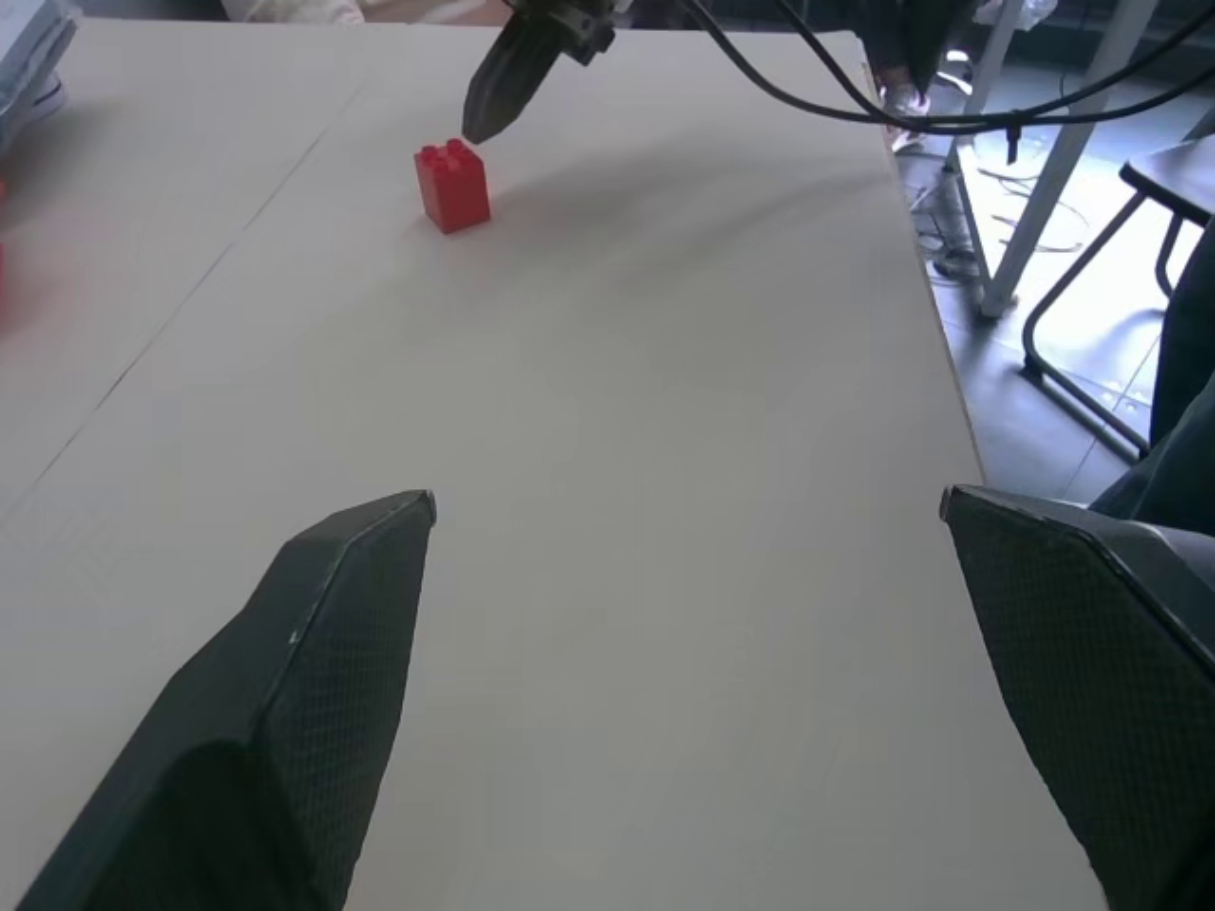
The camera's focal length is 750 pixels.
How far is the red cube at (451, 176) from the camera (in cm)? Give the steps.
Real span ≈ 4.7 cm
Edge pixels: (444, 145), (463, 228)
Span in the image = √((463 − 444)² + (228 − 145)²) = 85 px
Depth = focal length × real span / span in the image = 750 × 4.7 / 85 = 41.5 cm
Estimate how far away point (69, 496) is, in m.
0.317
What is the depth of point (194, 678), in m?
0.061
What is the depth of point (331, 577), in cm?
7.0
